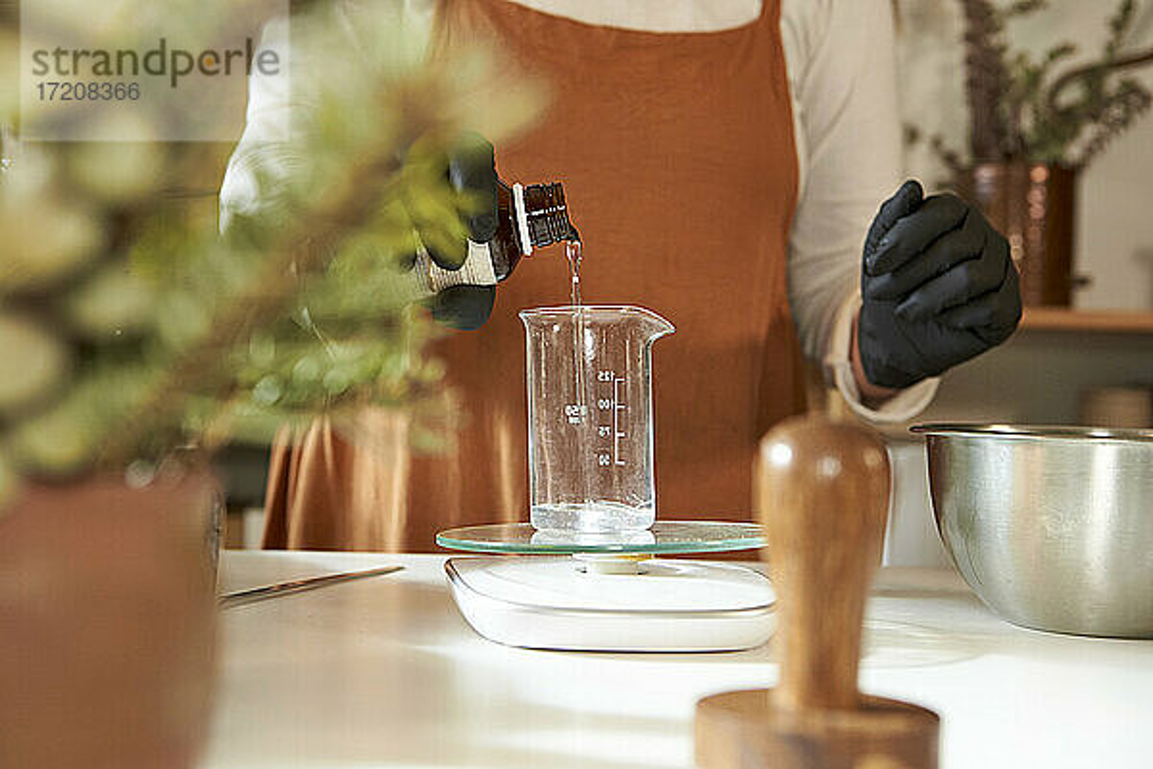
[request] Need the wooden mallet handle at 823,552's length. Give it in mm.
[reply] 97 mm or so.
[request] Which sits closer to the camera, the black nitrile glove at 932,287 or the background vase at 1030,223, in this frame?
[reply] It looks like the black nitrile glove is nearer.
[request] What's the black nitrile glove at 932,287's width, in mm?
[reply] I'd put it at 101 mm.
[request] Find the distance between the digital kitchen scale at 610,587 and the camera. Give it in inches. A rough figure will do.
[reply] I'd estimate 34 in.
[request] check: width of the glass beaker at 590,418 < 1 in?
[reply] no
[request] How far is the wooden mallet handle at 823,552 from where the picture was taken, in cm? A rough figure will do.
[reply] About 63 cm from the camera.
